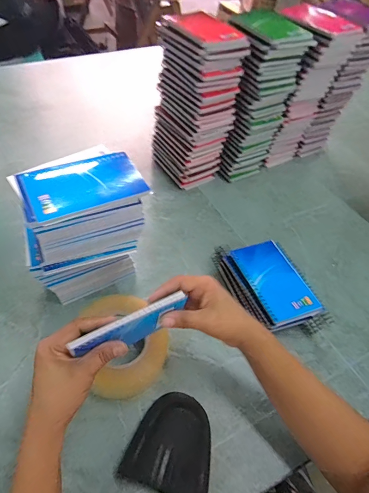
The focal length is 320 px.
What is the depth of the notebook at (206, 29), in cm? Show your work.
Opposite edges: (164, 24), (248, 46)
True size ≈ 14.1 cm
Apparent size = √((248 - 164)² + (46 - 24)²) = 87 px
Distance = focal length · true size / apparent size = 320 · 14.1 / 87 = 51.9 cm
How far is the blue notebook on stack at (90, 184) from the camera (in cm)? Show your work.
Opposite edges: (23, 203), (140, 173)
True size ≈ 14.0 cm
Apparent size = √((140 - 23)² + (203 - 173)²) = 121 px
Distance = focal length · true size / apparent size = 320 · 14.0 / 121 = 37.0 cm
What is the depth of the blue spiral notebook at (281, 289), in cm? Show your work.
Opposite edges: (253, 244), (301, 321)
True size ≈ 13.7 cm
Apparent size = √((301 - 253)² + (321 - 244)²) = 91 px
Distance = focal length · true size / apparent size = 320 · 13.7 / 91 = 48.2 cm
